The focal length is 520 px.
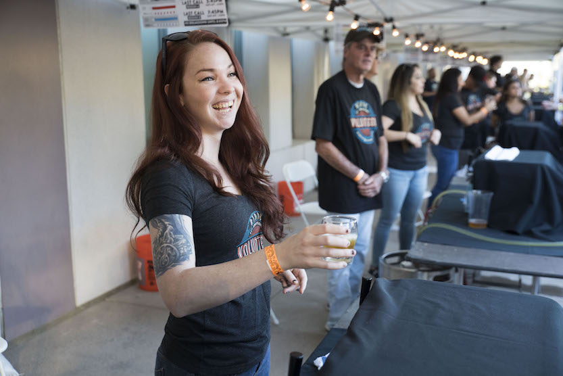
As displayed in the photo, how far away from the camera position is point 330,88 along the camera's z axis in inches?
120

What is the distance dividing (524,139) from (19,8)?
435 centimetres

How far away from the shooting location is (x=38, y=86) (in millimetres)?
3246

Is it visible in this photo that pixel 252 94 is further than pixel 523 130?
Yes

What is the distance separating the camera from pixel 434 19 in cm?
540

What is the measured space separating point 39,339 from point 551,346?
316 centimetres

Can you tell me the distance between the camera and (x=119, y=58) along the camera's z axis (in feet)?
12.8

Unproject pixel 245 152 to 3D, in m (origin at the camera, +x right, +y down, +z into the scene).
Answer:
(-0.10, -0.10, 1.50)

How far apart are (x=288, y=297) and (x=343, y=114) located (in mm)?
1620

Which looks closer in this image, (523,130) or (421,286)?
(421,286)

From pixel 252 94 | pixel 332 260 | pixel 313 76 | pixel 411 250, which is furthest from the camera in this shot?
pixel 313 76

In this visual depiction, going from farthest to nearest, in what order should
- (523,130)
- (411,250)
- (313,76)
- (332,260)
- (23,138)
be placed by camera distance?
1. (313,76)
2. (523,130)
3. (23,138)
4. (411,250)
5. (332,260)

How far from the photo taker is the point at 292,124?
9.04m

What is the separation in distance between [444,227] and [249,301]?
1.79 m

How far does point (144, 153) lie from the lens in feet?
4.17

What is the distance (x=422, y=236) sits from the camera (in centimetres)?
272

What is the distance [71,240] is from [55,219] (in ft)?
0.76

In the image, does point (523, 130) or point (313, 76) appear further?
point (313, 76)

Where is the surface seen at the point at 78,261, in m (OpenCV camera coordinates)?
(-1.44, 0.52, 3.70)

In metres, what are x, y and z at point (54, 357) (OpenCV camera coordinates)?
(-1.36, 1.01, 3.12)

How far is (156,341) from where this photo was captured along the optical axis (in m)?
3.33

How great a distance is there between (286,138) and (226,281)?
269 inches

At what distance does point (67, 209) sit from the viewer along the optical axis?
3568 mm
